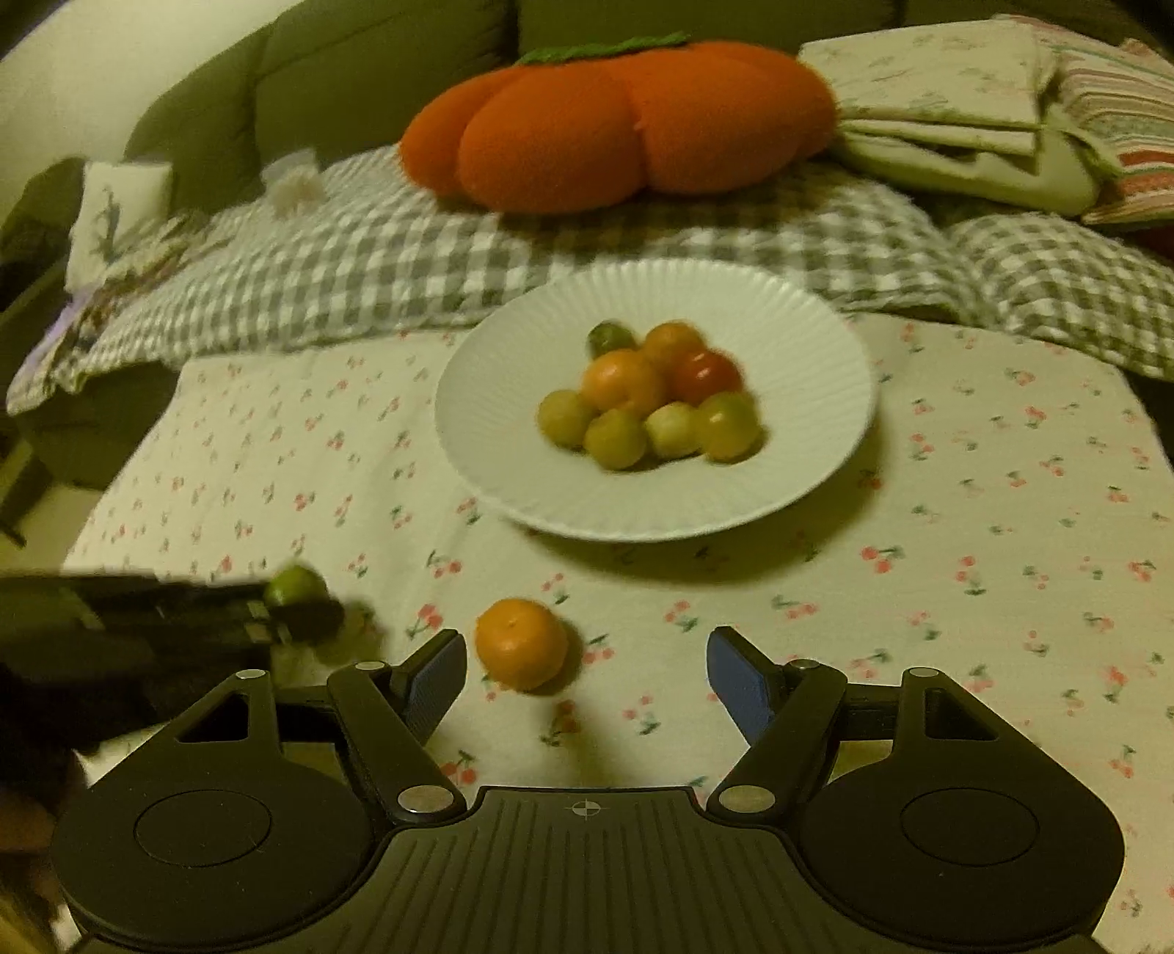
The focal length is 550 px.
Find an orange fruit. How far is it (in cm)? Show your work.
Position in the image: (523, 643)
Edges: (498, 601), (543, 683)
Size in pixels = √((543 - 498)² + (683 - 601)²) = 94 px
Real size ≈ 3.4 cm
Depth = focal length · real size / size in pixels = 550 · 3.4 / 94 = 19.9 cm
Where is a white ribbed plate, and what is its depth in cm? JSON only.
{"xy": [805, 365], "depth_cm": 25.3}
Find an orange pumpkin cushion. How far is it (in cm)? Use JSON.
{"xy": [698, 117], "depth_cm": 27.1}
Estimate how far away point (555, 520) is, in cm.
20.1
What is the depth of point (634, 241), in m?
0.338
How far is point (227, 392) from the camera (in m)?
0.406
